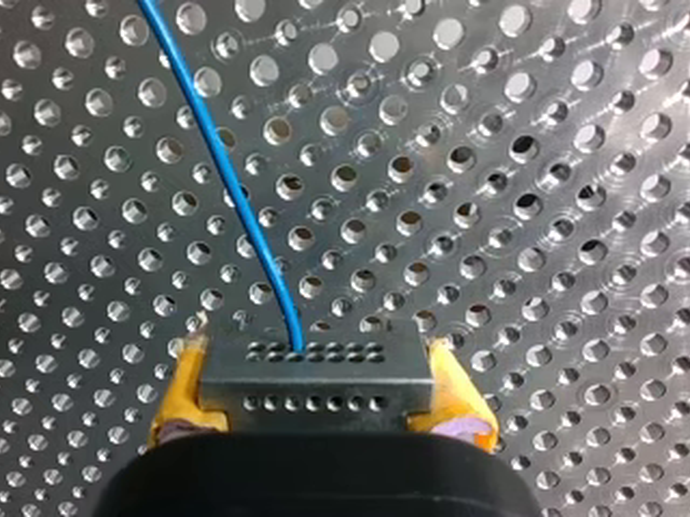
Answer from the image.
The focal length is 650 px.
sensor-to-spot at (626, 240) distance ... 23.1 centimetres
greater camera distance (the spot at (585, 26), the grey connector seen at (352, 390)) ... the spot at (585, 26)
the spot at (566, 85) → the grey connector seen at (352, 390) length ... 14.4 centimetres
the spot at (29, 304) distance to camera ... 25.9 centimetres
